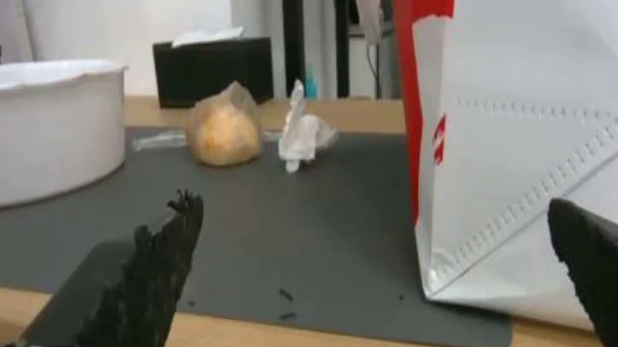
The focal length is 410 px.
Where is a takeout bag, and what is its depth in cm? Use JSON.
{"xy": [576, 33], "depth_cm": 20.4}
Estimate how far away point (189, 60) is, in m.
0.817
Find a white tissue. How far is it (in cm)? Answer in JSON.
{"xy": [306, 134], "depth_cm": 50.1}
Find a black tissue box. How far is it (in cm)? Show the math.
Location: (195, 72)
Endpoints: (156, 76), (271, 69)
Size in pixels = √((271 − 156)² + (76 − 69)²) = 115 px
True size ≈ 23.4 cm
Depth = focal length × true size ÷ size in pixels = 410 × 23.4 ÷ 115 = 83.4 cm
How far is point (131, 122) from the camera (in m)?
0.761
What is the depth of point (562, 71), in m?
0.209
